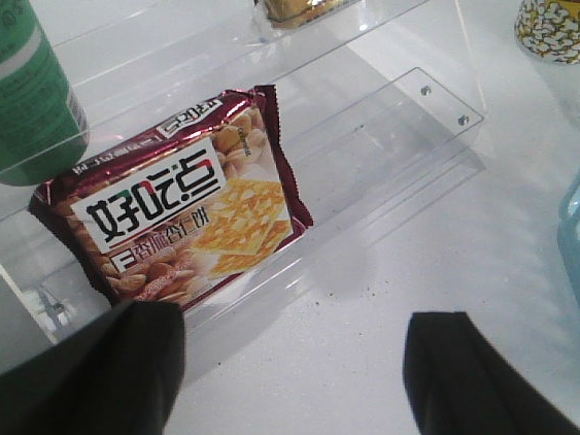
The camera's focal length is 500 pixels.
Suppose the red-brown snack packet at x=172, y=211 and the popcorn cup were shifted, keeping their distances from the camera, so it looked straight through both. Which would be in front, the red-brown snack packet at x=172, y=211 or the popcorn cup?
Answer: The red-brown snack packet.
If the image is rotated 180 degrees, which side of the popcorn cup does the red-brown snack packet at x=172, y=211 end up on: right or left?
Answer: Right.
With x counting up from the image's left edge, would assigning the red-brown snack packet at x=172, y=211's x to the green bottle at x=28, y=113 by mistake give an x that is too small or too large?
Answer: Too large.
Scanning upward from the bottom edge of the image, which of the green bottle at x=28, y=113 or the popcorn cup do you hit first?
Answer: The green bottle.
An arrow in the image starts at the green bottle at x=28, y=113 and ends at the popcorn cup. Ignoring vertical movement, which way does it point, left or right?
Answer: Right.
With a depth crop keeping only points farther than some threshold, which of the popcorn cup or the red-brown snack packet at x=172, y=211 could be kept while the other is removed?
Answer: The popcorn cup.
